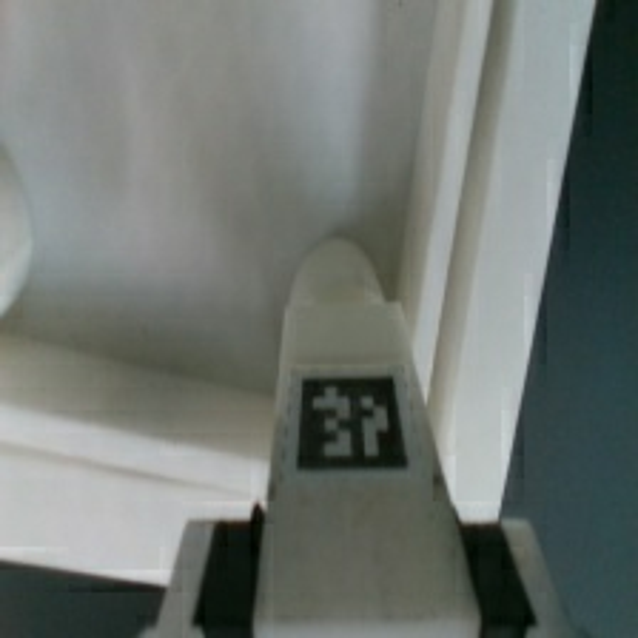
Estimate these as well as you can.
Looking through the camera, the point at (44, 562) is about 134 mm away.
The distance from the point at (126, 291) to the point at (24, 536) is 50 mm.
Straight-line distance, the point at (405, 38) to the point at (38, 451): 128 mm.
The depth of the point at (454, 44) is 119 mm.
From where the picture was taken, the point at (24, 536) is about 132 mm away.
From the look of it, the point at (405, 38) is 138 mm from the camera.
Along the camera's viewing axis, the point at (38, 451) is 129 mm out.
